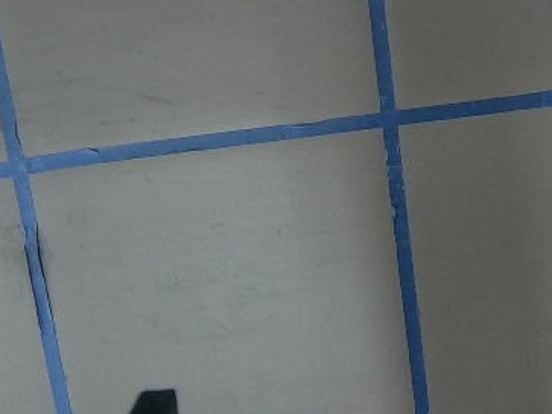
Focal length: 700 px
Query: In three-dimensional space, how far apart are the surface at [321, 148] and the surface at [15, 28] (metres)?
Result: Straight line: 0.21 m.
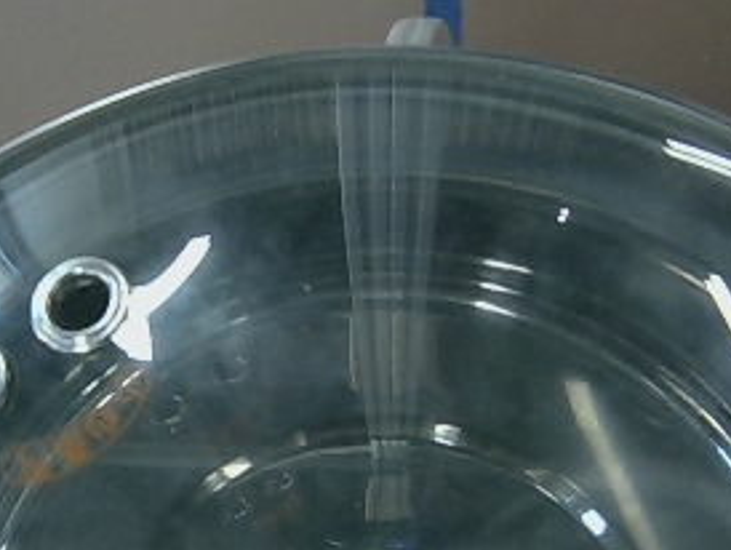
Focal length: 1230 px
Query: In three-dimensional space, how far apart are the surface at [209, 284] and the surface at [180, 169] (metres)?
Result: Straight line: 0.02 m.
